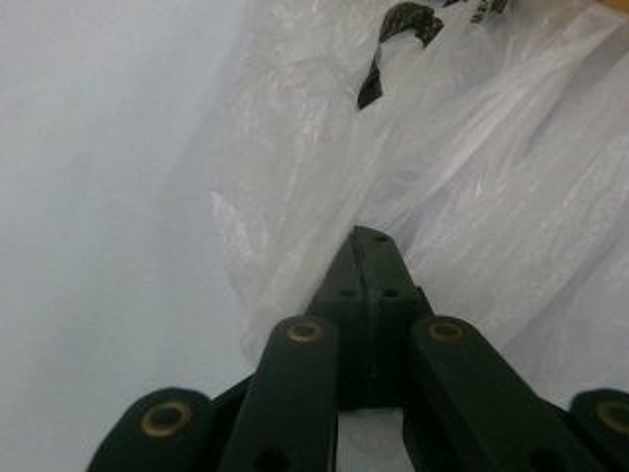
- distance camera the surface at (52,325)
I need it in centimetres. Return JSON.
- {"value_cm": 12.0}
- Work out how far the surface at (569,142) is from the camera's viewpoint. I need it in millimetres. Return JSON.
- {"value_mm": 104}
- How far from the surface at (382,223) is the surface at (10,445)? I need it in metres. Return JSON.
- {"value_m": 0.113}
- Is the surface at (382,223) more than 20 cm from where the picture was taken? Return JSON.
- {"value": false}
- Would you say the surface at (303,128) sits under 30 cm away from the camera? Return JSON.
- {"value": true}
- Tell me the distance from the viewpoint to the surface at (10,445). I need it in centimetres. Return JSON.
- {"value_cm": 11.1}
